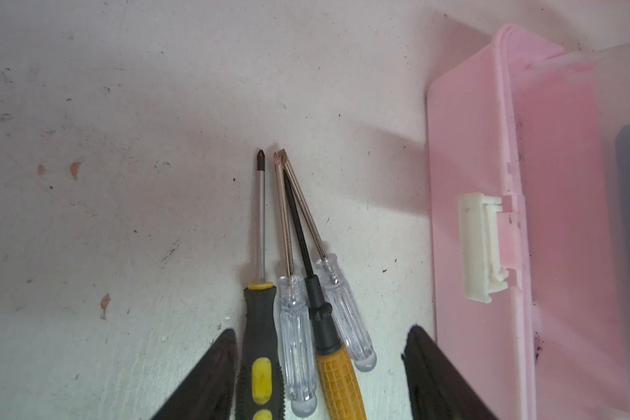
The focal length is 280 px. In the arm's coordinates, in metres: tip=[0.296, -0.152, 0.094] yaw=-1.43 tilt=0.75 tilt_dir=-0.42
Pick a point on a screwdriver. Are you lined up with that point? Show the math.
Screwdriver: pixel (355, 334)
Spot straight below the gripper: (260, 302)
Offset right in the picture ≈ 0.064 m
Offset up in the picture ≈ -0.026 m
Picture right, in the arm's axes = (cos(yaw), sin(yaw)) = (cos(-1.43), sin(-1.43)) = (0.140, -0.990)
Picture up, in the arm's axes = (-sin(yaw), cos(yaw)) = (0.990, 0.140)
Move = offset right × picture right + offset up × picture up = 0.064 × (0.140, -0.990) + (-0.026) × (0.990, 0.140) = (-0.017, -0.067) m
New position = tip + move = (0.296, -0.152) + (-0.017, -0.067) = (0.279, -0.219) m
Distance to move = √((-0.017)² + (-0.067)²) = 0.069 m
Lined up (within 0.02 m)? 0.069 ≥ 0.02, so no
